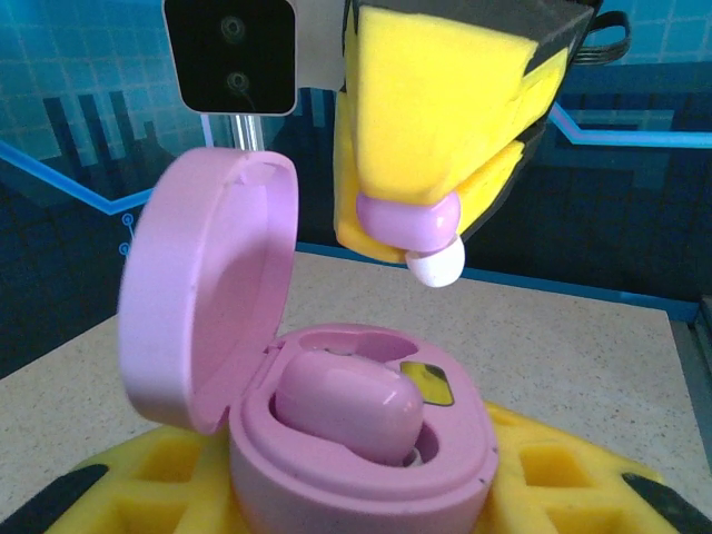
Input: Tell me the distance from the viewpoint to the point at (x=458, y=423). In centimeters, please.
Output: 7.0 cm.
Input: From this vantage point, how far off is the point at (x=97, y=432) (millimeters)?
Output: 421 mm.
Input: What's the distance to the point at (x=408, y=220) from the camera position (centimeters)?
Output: 8.1 cm.
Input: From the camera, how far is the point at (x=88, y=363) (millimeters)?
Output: 523 mm.
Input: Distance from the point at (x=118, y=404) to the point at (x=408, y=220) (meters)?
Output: 0.482 m.
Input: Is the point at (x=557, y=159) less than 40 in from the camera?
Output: Yes.
